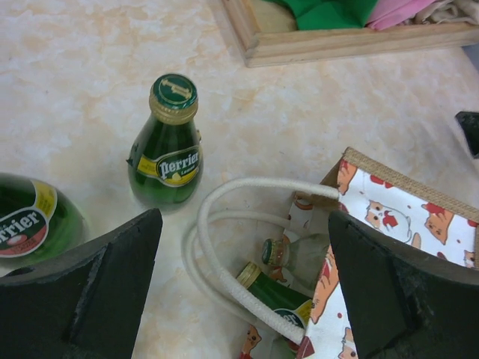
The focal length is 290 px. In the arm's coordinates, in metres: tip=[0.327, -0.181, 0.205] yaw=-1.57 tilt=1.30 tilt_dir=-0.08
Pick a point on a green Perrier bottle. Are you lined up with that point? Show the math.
Green Perrier bottle: at (165, 161)
Going straight down, the gripper lands at: (200, 266)
Gap right in the picture ≈ -0.045 m
Gap up in the picture ≈ 0.055 m
Picture right, in the arm's axes = (cos(yaw), sin(yaw)) = (cos(-1.57), sin(-1.57)) = (0.001, -1.000)
Picture up, in the arm's axes = (-sin(yaw), cos(yaw)) = (1.000, 0.001)
Move = gap right · picture right + gap up · picture up = -0.045 · (0.001, -1.000) + 0.055 · (1.000, 0.001) = (0.055, 0.045) m
Target = tip + move = (0.327, -0.181) + (0.055, 0.045) = (0.382, -0.136) m
Distance to move = √(0.055² + 0.045²) = 0.071 m
Lined up (within 0.02 m)? 0.071 ≥ 0.02, so no
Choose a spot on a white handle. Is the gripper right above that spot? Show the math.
White handle: at (247, 299)
Going straight down, the gripper lands at: (200, 266)
Gap right in the picture ≈ 0.019 m
Gap up in the picture ≈ -0.036 m
Picture right, in the arm's axes = (cos(yaw), sin(yaw)) = (cos(-1.57), sin(-1.57)) = (0.001, -1.000)
Picture up, in the arm's axes = (-sin(yaw), cos(yaw)) = (1.000, 0.001)
Move = gap right · picture right + gap up · picture up = 0.019 · (0.001, -1.000) + (-0.036) · (1.000, 0.001) = (-0.036, -0.019) m
Target = tip + move = (0.327, -0.181) + (-0.036, -0.019) = (0.291, -0.200) m
Distance to move = √((-0.036)² + (-0.019)²) = 0.041 m
Lined up (within 0.02 m)? 0.041 ≥ 0.02, so no
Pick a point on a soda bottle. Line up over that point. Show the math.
Soda bottle: at (301, 257)
Going straight down, the gripper lands at: (200, 266)
Gap right in the picture ≈ 0.100 m
Gap up in the picture ≈ 0.008 m
Picture right, in the arm's axes = (cos(yaw), sin(yaw)) = (cos(-1.57), sin(-1.57)) = (0.001, -1.000)
Picture up, in the arm's axes = (-sin(yaw), cos(yaw)) = (1.000, 0.001)
Move = gap right · picture right + gap up · picture up = 0.100 · (0.001, -1.000) + 0.008 · (1.000, 0.001) = (0.008, -0.100) m
Target = tip + move = (0.327, -0.181) + (0.008, -0.100) = (0.335, -0.281) m
Distance to move = √(0.008² + (-0.100)²) = 0.100 m
Already lined up (within 0.02 m)? 0.100 ≥ 0.02, so no
